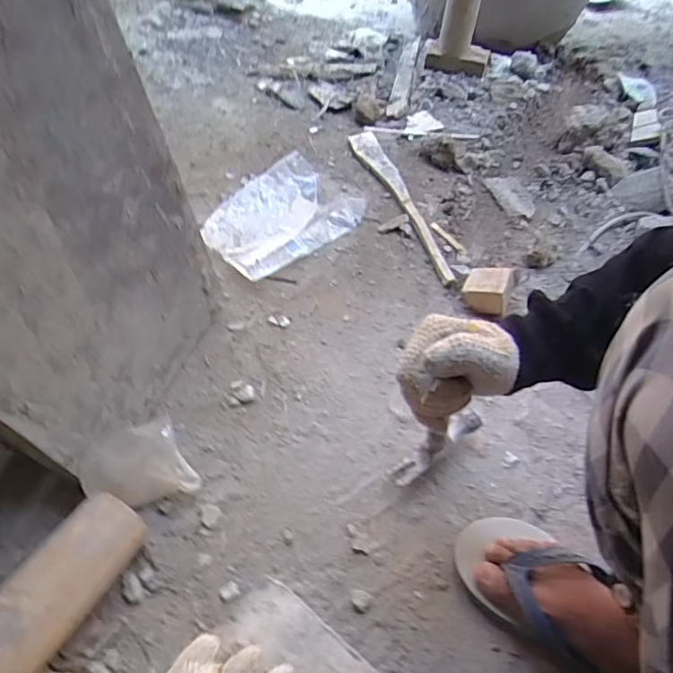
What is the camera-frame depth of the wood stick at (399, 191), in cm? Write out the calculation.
Edge pixels: (356, 133), (456, 281)
True size across the line of sight ≈ 30.0 cm
Size in the image = √((456 − 356)² + (281 − 133)²) = 179 px
Focal length ≈ 520 px
Depth = focal length × true size ÷ size in the image = 520 × 30.0 ÷ 179 = 87.2 cm
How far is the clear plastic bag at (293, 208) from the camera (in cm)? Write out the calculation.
Edge pixels: (222, 260), (336, 183)
True size across the line of sight ≈ 22.2 cm
Size in the image = √((336 − 222)² + (260 − 183)²) = 138 px
Depth = focal length × true size ÷ size in the image = 520 × 22.2 ÷ 138 = 83.7 cm
